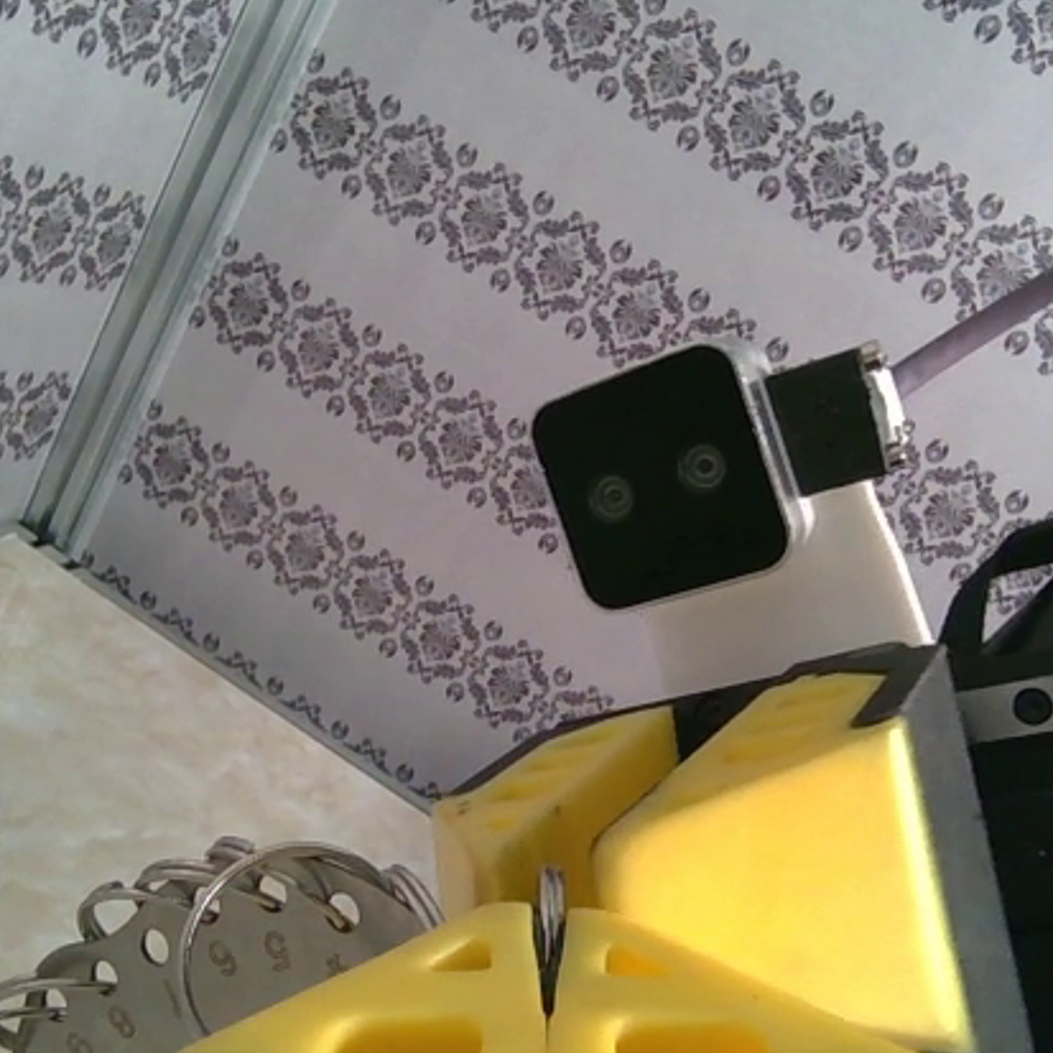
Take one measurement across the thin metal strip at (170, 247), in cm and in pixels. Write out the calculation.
Physical size ≈ 4.3 cm
Edge pixels: (147, 237), (207, 265)
Apparent size = sqrt((207 - 147)^2 + (265 - 237)^2) = 66 px
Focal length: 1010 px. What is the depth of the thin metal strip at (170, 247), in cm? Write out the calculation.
Depth = focal length * physical size / apparent size = 1010 * 4.3 / 66 = 65.8 cm
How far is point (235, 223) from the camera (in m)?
0.70
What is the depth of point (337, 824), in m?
0.60
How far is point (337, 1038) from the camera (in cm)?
7.0
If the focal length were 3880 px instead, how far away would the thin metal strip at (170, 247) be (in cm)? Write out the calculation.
Depth = focal length * physical size / apparent size = 3880 * 4.3 / 66 = 252.8 cm
